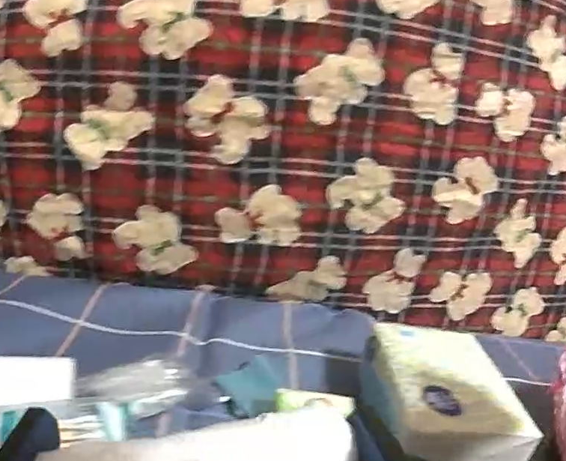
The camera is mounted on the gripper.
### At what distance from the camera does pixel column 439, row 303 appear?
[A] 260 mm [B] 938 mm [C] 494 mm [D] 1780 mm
C

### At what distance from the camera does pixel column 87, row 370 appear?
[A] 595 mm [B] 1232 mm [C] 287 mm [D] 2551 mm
C

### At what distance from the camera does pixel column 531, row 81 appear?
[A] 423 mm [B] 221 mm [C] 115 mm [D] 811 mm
A

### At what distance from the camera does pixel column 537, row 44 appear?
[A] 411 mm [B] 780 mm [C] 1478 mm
A

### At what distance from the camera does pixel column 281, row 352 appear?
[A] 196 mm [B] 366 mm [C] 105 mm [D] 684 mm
B

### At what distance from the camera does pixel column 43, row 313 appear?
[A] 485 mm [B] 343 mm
B

